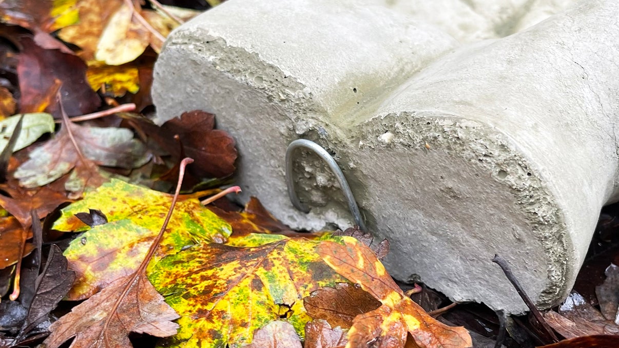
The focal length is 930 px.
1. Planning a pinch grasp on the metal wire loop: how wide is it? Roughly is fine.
18 millimetres
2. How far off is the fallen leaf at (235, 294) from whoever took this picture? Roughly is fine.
246 millimetres
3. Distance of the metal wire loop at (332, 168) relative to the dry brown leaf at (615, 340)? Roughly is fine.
93 millimetres
